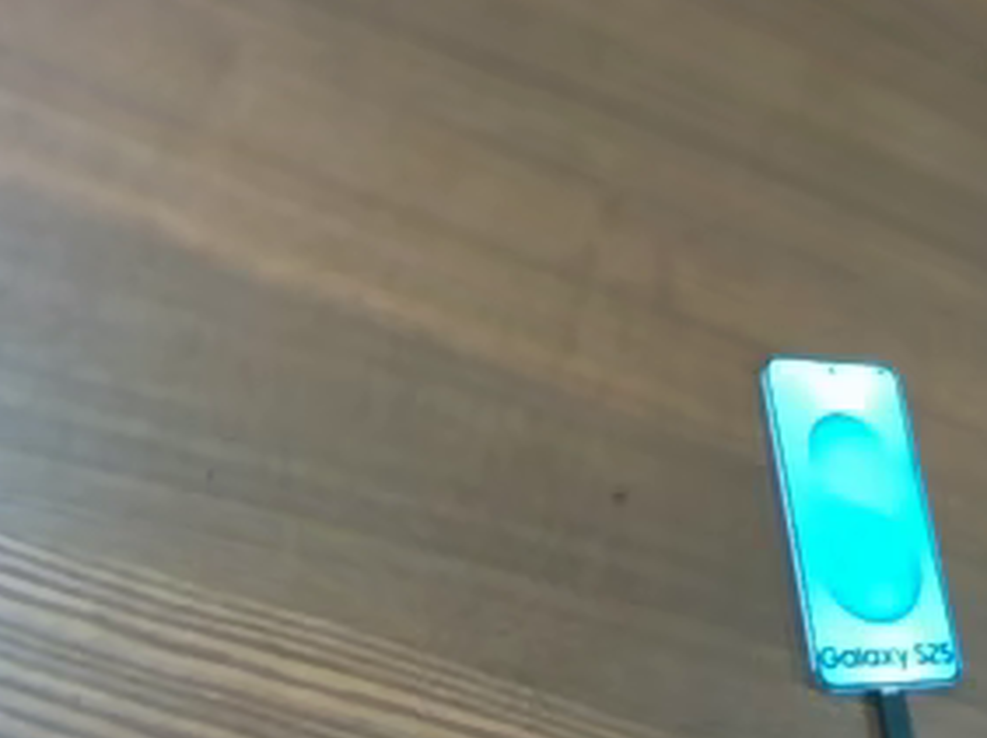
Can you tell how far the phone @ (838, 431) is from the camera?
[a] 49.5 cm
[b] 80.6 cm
a
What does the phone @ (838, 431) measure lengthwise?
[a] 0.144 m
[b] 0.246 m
a
